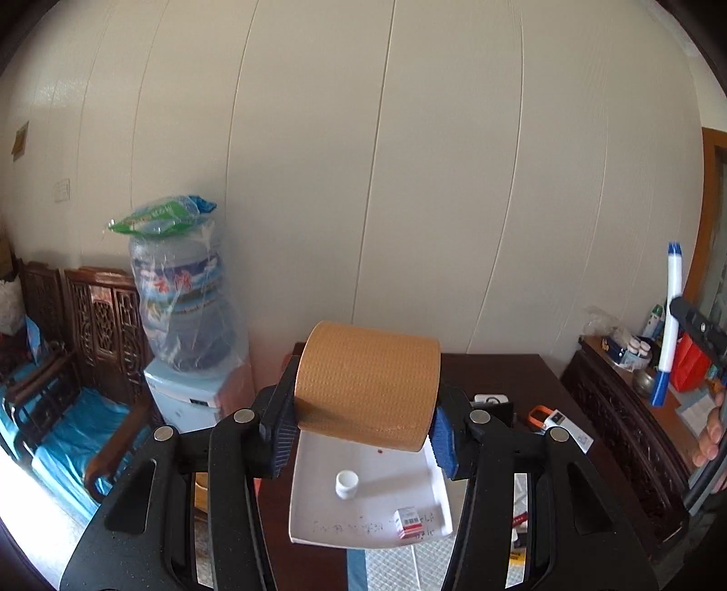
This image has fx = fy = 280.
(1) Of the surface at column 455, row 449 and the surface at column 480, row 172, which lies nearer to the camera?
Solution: the surface at column 455, row 449
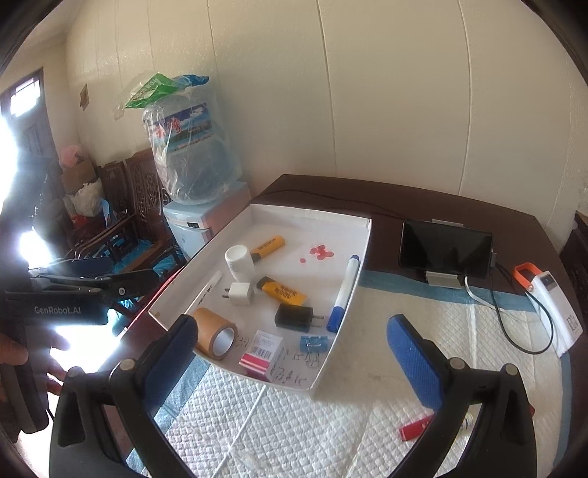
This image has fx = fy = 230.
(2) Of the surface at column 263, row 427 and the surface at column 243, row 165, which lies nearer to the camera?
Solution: the surface at column 263, row 427
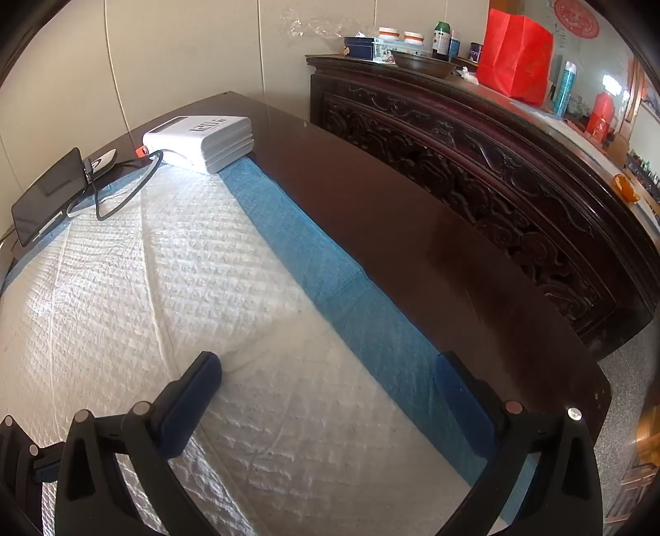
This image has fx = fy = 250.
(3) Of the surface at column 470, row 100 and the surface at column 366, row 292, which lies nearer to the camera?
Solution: the surface at column 366, row 292
